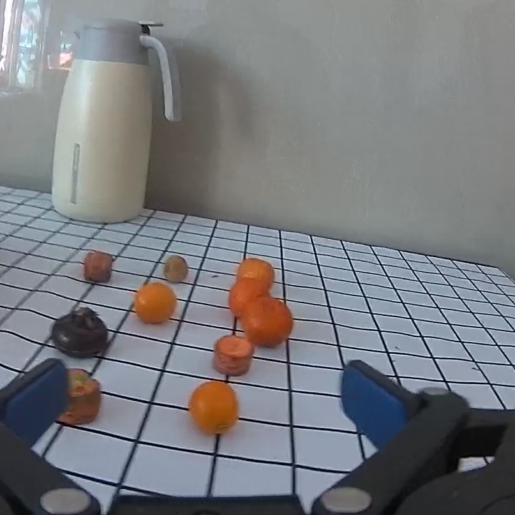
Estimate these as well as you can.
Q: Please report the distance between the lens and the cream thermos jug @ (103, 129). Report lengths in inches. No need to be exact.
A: 23 in
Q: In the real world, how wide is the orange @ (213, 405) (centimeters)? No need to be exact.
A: 3 cm
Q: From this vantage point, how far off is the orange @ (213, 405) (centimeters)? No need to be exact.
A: 28 cm
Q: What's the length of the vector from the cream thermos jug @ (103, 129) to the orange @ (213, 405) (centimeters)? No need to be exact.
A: 42 cm
